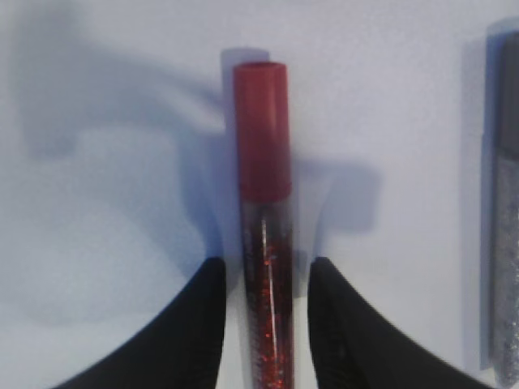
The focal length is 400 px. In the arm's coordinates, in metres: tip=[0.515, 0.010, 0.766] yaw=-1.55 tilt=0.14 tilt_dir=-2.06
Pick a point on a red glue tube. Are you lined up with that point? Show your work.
Red glue tube: at (265, 235)
Spot straight below the gripper: (267, 286)
Gap right in the image ~ -0.002 m
Gap up in the image ~ 0.024 m
Image right, in the arm's axes = (cos(yaw), sin(yaw)) = (cos(-1.55), sin(-1.55)) = (0.021, -1.000)
Image up, in the arm's axes = (-sin(yaw), cos(yaw)) = (1.000, 0.021)
Move = gap right * image right + gap up * image up = -0.002 * (0.021, -1.000) + 0.024 * (1.000, 0.021) = (0.024, 0.003) m
New position = tip + move = (0.515, 0.010) + (0.024, 0.003) = (0.539, 0.013) m
Length of the move = sqrt(0.024**2 + 0.003**2) = 0.024 m
Lined up (within 0.02 m)? 0.024 >= 0.02, so no
